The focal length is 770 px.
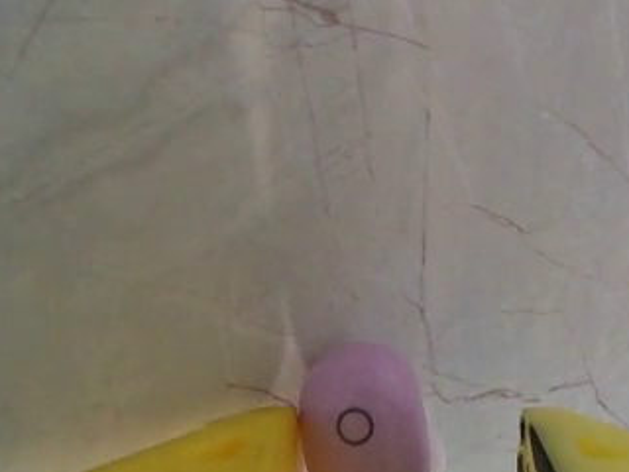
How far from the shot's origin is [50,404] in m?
0.084

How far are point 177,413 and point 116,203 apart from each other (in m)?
0.027

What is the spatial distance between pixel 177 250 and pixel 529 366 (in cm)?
6.4

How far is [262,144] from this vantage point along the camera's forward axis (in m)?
0.085

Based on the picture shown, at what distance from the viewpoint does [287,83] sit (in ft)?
0.275

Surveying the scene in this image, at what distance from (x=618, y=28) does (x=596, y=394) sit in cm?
6.5

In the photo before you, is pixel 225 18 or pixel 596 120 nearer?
pixel 225 18

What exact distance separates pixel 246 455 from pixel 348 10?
4.8 centimetres

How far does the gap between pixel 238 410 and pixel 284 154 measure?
0.032m

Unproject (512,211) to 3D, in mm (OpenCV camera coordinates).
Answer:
(28, -3, 108)

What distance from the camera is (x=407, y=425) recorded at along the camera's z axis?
95 millimetres

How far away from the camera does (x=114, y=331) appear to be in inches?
3.33

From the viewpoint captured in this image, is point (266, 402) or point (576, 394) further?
point (576, 394)

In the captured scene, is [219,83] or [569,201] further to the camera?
[569,201]

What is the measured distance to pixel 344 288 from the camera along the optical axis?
0.098 metres

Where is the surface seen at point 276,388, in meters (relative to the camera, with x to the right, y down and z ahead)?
(-0.004, 0.018, 0.098)

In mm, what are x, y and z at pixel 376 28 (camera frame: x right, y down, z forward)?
(7, -24, 87)

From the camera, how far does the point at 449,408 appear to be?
0.116 meters

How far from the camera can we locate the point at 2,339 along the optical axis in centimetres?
7.9

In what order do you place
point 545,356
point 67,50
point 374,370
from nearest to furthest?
point 67,50, point 374,370, point 545,356

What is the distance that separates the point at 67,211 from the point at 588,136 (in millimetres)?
74

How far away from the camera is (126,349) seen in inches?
3.39

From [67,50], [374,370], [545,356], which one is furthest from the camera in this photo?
[545,356]
